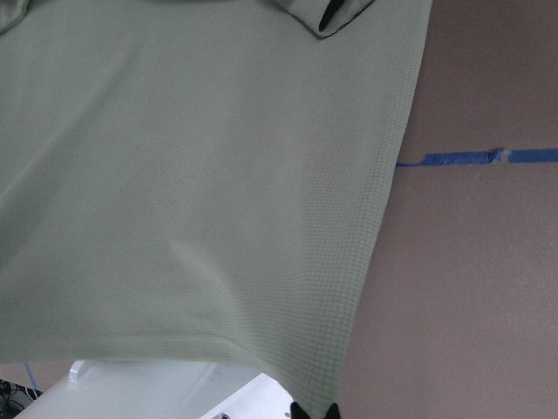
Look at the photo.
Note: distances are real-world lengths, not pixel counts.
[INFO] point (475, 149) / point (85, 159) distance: 0.36 meters
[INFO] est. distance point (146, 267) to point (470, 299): 0.27 meters
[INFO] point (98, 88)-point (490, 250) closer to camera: point (490, 250)
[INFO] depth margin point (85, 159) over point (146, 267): 0.07 meters
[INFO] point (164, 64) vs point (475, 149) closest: point (475, 149)
